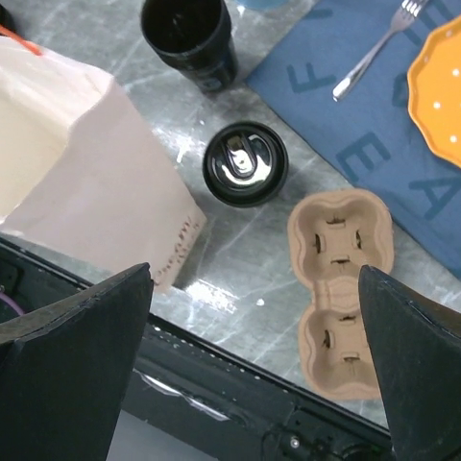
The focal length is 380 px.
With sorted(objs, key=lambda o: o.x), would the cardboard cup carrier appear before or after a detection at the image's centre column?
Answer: after
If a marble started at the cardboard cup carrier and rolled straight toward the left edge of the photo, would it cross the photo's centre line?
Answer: yes
